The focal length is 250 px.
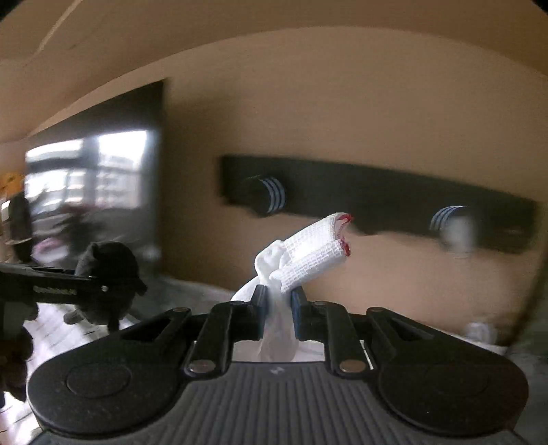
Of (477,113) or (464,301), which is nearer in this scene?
(477,113)

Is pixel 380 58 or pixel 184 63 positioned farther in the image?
pixel 184 63

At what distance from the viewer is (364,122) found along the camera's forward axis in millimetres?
311

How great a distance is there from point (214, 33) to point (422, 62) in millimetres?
338

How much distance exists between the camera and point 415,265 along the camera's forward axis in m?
0.327

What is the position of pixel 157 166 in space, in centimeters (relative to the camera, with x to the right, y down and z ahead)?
(-17.4, -9.3, 32.9)

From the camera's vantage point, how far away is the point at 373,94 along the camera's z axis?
0.972ft

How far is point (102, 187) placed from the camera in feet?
1.216

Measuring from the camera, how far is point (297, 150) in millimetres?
355

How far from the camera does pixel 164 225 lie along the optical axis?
1.601 feet

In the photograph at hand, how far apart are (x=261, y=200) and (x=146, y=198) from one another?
0.172 m

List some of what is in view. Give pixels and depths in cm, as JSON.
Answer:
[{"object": "tan wall", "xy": [343, 102], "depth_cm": 31.6}, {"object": "white sock", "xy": [301, 260], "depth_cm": 11.9}]

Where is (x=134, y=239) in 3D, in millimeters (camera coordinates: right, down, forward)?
(-221, 11, 349)

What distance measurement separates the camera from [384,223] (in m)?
0.325

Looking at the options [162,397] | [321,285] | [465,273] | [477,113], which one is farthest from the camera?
[321,285]

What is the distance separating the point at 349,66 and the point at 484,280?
14.53 inches

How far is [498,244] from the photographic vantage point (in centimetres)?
26.2

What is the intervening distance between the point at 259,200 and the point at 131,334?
309 millimetres
